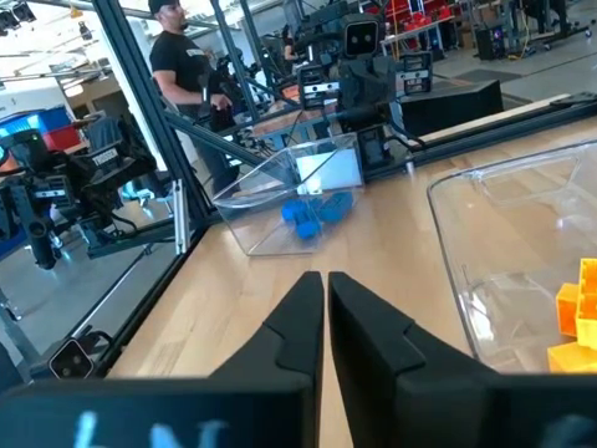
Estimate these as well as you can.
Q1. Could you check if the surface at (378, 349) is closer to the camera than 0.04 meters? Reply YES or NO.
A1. NO.

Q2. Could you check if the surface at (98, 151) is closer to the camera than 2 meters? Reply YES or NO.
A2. YES.

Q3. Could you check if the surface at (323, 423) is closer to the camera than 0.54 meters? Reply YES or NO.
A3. YES.

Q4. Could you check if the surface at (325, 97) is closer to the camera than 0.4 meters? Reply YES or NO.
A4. NO.

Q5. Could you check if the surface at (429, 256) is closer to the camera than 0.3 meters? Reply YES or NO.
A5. NO.

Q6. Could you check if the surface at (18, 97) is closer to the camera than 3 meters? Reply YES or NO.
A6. NO.

